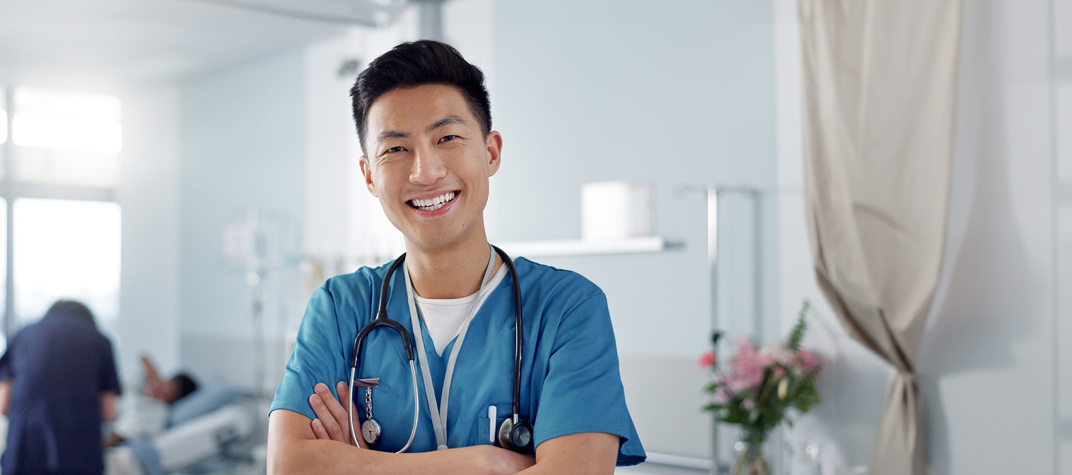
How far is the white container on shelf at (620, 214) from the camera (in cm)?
286.3
